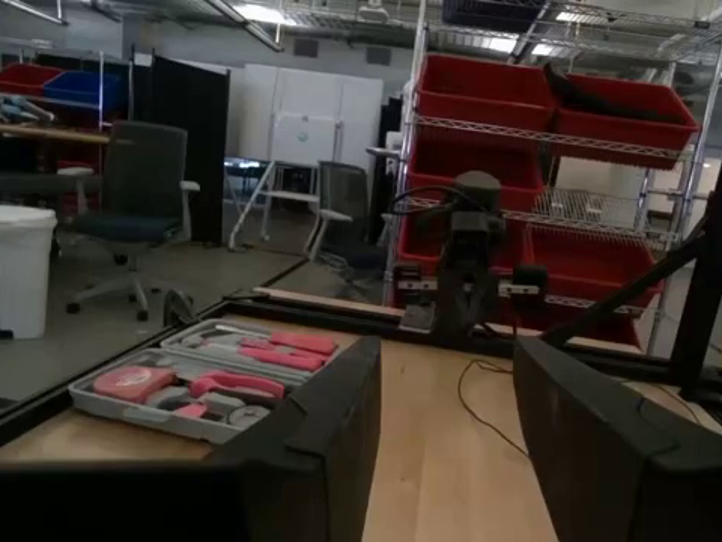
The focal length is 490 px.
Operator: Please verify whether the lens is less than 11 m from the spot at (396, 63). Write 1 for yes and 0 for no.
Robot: 1
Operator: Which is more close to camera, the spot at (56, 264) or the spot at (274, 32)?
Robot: The spot at (56, 264)
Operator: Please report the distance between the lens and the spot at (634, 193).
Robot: 2.16 m
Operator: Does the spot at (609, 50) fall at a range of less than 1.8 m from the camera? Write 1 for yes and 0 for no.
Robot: 0
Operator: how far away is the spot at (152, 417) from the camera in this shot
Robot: 0.45 m
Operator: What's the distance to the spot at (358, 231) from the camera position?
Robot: 3.32 m
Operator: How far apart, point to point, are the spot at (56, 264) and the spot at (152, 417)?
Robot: 3.69 m
